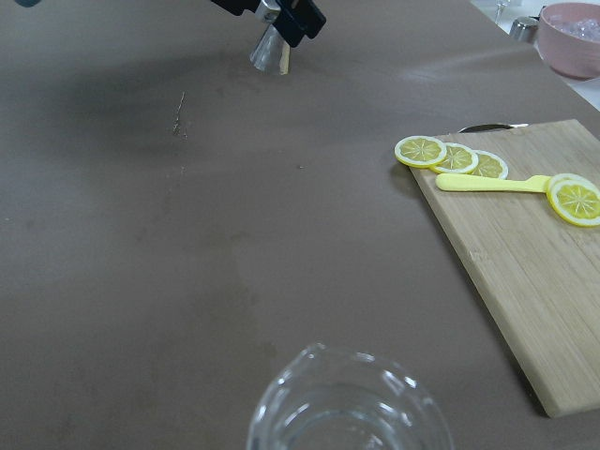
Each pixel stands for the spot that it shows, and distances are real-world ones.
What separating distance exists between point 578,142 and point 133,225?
52.7 centimetres

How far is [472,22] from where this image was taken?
804mm

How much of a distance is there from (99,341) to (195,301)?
0.083m

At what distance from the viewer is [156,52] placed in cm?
71.3

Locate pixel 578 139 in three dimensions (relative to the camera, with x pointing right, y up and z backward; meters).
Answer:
(0.340, 0.103, -0.530)

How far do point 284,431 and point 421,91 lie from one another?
0.508 metres

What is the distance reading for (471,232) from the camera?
0.425 m

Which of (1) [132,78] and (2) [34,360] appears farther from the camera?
(1) [132,78]

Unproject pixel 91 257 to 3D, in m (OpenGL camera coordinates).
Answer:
(-0.204, -0.033, -0.421)

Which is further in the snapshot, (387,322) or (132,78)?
(132,78)

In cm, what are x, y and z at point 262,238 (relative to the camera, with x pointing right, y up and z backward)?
(-4.0, -1.5, -44.1)

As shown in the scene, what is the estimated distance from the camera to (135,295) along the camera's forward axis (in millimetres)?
392

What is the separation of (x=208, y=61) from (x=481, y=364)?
58.5 cm

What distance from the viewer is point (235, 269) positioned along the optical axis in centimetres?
41.4

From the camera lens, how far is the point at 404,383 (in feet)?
1.107

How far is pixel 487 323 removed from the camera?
37.6 centimetres

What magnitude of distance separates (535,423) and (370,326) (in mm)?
139

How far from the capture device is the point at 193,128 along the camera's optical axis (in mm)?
567

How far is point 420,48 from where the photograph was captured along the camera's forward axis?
0.729 m

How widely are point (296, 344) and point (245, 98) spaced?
0.386 meters

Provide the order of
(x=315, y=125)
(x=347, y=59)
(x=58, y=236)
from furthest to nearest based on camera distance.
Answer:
(x=347, y=59), (x=315, y=125), (x=58, y=236)

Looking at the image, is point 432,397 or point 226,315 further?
point 226,315

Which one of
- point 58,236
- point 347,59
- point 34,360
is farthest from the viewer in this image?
point 347,59
